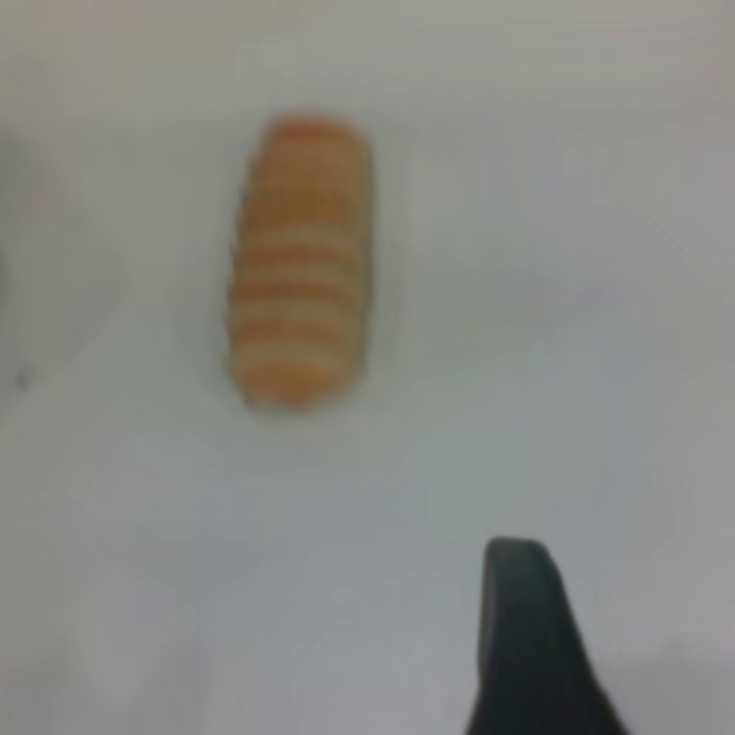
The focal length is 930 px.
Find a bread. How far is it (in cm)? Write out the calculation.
Pixel: (300, 261)
Opposite edges: (233, 255), (372, 269)
Apparent span = sqrt((372 - 233)^2 + (269 - 255)^2) = 140 px
Real span ≈ 6.4 cm
Distance = focal length * real span / apparent span = 930 * 6.4 / 140 = 42.5 cm
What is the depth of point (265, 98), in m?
0.49
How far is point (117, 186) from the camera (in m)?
0.49
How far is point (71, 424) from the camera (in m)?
0.44
